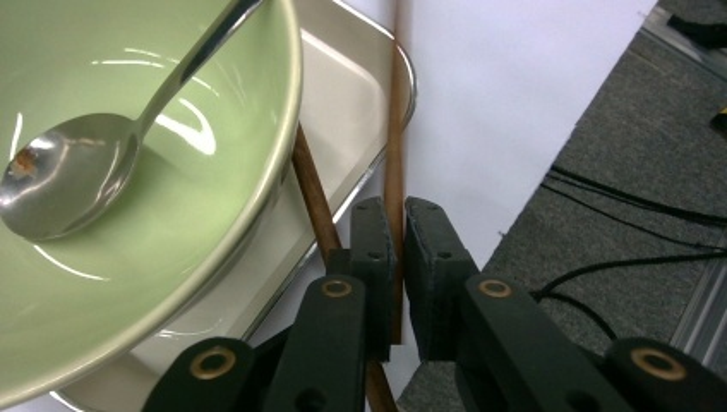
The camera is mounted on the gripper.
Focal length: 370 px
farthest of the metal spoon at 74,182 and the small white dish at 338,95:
The small white dish
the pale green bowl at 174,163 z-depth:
0.123 m
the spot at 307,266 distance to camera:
0.128 m
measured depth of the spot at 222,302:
0.123 m
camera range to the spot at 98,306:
0.104 m
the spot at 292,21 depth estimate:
0.076 m
